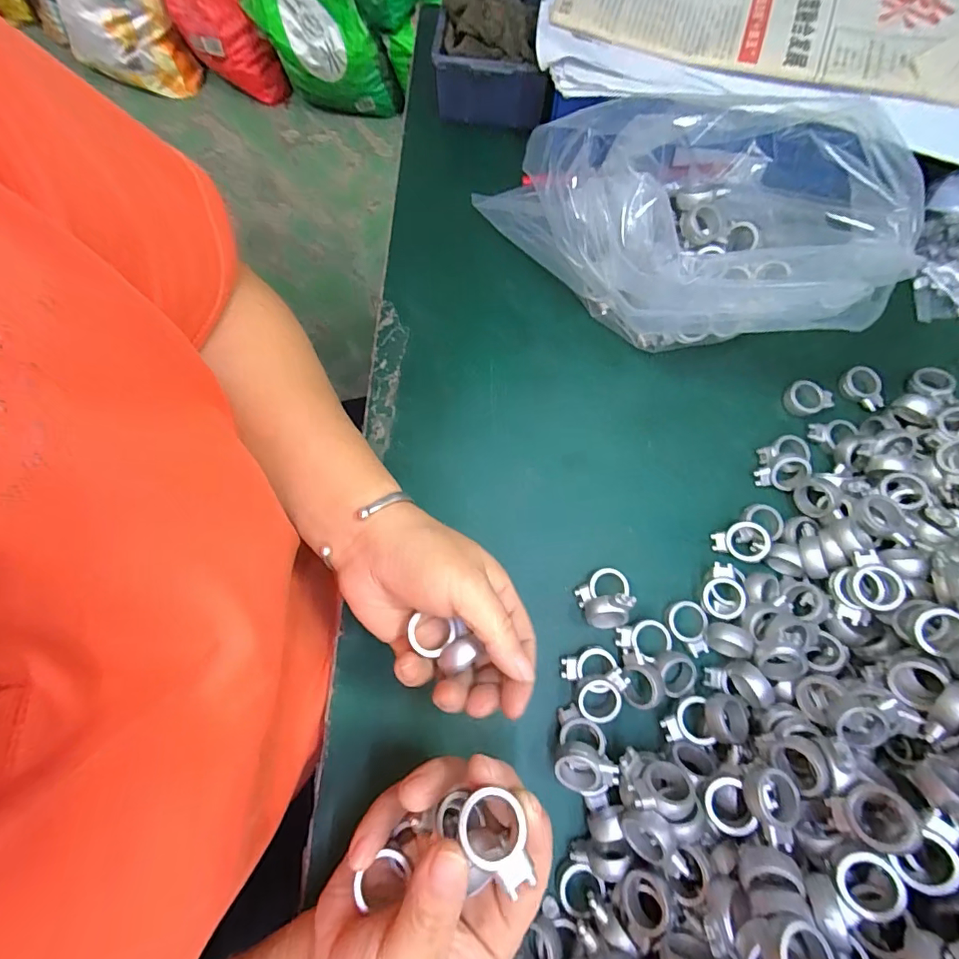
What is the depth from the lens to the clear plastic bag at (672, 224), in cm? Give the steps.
Edge pixels: (471, 202), (925, 202)
Real span across the line of sight ≈ 31.7 cm
Span in pixels = 925 − 471 = 454 px
Focal length ≈ 480 px
Depth = focal length × real span ÷ span in pixels = 480 × 31.7 ÷ 454 = 33.5 cm
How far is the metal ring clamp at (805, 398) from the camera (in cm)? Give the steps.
Edge pixels: (782, 398), (833, 398)
Real span across the line of sight ≈ 3.7 cm
Span in pixels = 833 − 782 = 51 px
Depth = focal length × real span ÷ span in pixels = 480 × 3.7 ÷ 51 = 34.8 cm
